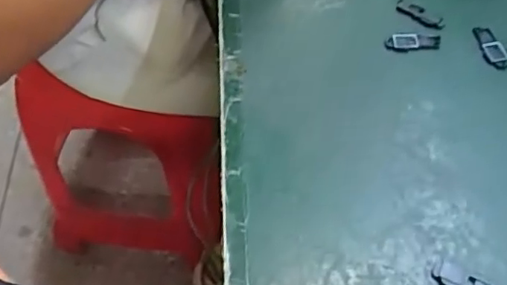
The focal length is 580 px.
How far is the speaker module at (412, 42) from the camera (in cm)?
43.2
